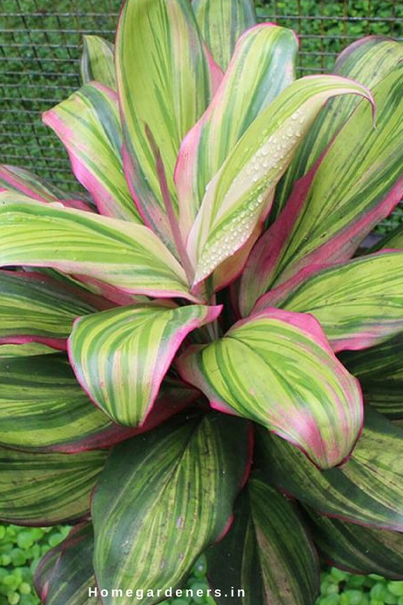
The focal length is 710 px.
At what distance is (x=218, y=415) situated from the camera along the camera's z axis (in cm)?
79

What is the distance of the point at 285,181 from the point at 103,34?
1.61 meters

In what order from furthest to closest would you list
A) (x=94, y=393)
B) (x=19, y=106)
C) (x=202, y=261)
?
(x=19, y=106) > (x=202, y=261) > (x=94, y=393)

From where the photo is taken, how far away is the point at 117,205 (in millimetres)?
792

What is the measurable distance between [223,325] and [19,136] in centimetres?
177

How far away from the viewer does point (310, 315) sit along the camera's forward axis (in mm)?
596

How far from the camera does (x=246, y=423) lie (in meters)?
0.76

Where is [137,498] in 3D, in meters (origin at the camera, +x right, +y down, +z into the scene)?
(-0.06, 0.19, 0.67)

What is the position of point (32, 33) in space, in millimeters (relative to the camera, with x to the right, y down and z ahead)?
(-553, -880, 2314)

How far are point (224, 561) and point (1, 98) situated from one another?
189cm

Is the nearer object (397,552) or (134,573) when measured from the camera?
(134,573)

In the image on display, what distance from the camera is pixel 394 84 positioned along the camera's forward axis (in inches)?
28.0

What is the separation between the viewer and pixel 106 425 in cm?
71

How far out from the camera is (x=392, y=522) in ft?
2.09

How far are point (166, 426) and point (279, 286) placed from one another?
196 millimetres

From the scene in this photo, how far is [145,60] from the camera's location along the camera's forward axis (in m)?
0.76

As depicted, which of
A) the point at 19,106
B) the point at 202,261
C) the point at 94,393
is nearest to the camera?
the point at 94,393

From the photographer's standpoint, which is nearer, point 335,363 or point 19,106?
point 335,363

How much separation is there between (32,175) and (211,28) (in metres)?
0.29

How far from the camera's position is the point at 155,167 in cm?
77

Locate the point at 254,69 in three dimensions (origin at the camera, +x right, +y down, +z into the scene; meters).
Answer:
(0.05, -0.24, 0.72)

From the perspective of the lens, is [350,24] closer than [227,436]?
No

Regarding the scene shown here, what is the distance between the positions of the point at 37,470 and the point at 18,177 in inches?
13.4
